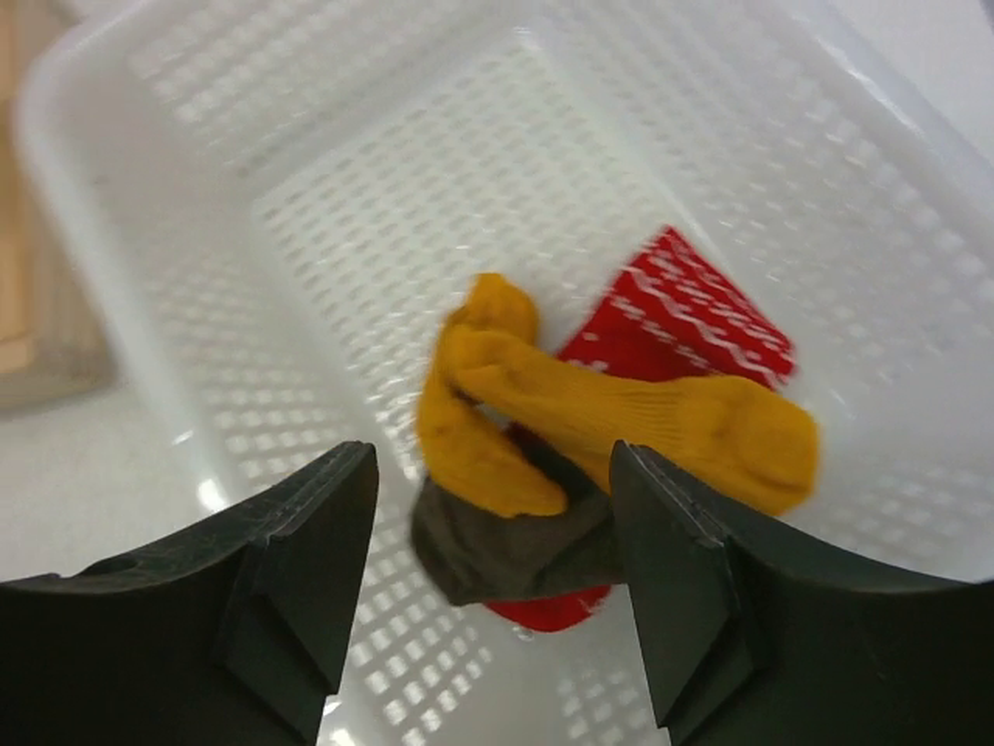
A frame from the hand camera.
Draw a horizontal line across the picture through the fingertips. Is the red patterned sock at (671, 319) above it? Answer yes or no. Yes.
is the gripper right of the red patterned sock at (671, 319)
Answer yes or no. no
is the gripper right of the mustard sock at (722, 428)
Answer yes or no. no
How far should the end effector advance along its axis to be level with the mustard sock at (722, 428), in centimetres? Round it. Close to 4 centimetres.
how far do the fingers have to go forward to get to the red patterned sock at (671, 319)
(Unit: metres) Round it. 0.09 metres in the pointing direction.
